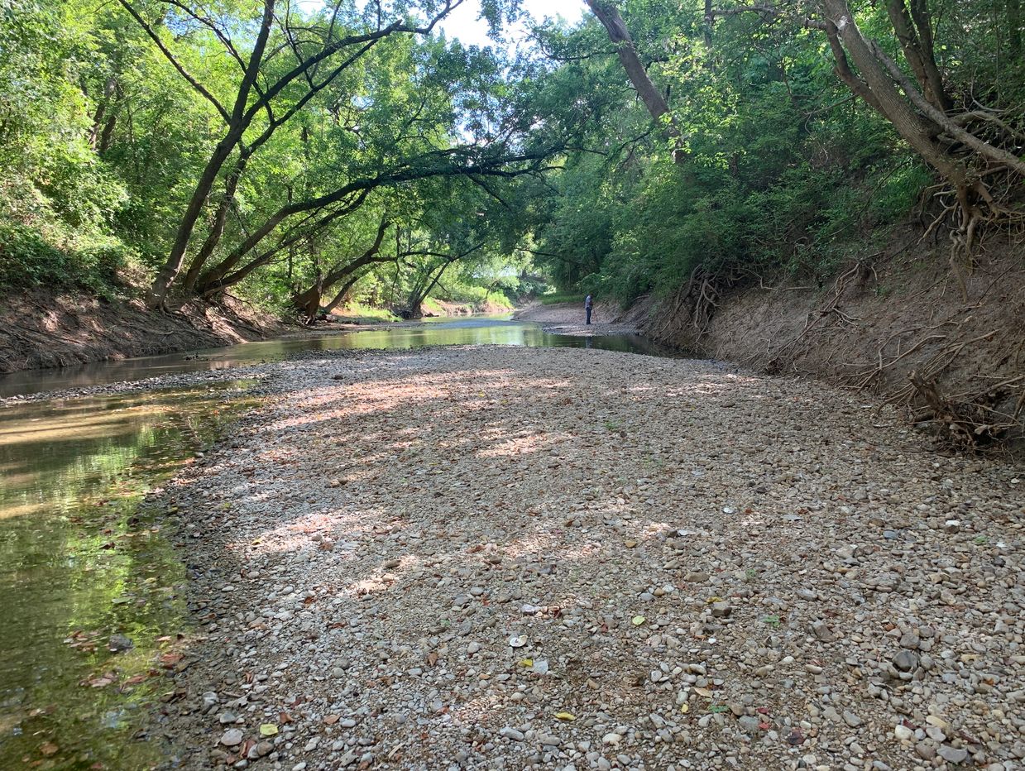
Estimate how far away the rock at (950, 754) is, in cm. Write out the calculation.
Edges: (936, 751), (967, 757)
True span ≈ 13.1 cm
Apparent span = √((967 − 936)² + (757 − 751)²) = 32 px
Focal length ≈ 550 px
Depth = focal length × true span / apparent span = 550 × 13.1 / 32 = 225.2 cm
